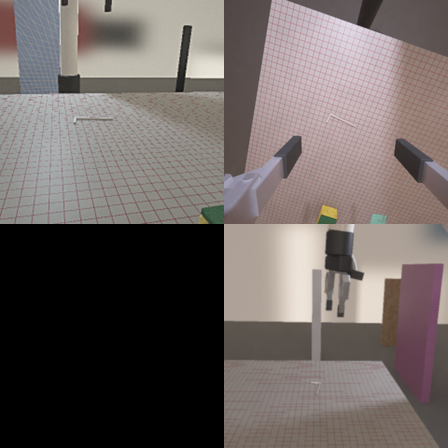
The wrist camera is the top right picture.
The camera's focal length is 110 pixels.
Query: Which object, the hex key located at (339, 118) or the card located at (378, 219), has more distance to the camera?
Result: the card
Query: Range to the sponge located at (327, 216)? Report lengths in mm.
Result: approx. 375 mm
Query: Depth reading at the surface at (377, 169)? Report lengths in mm.
Result: approx. 363 mm
